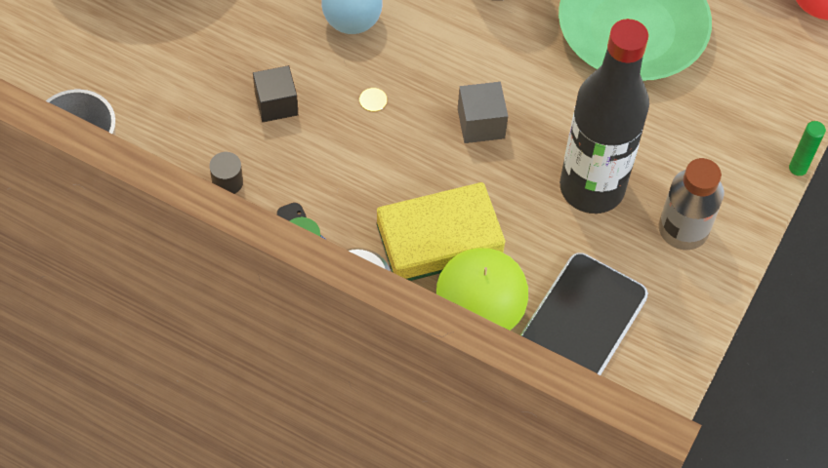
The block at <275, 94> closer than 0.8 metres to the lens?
no
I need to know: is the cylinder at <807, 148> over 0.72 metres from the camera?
yes
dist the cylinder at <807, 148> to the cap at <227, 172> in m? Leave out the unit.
0.51
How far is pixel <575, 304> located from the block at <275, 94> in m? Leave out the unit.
0.33
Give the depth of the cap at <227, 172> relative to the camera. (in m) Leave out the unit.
1.42
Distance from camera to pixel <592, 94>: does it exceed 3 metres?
no
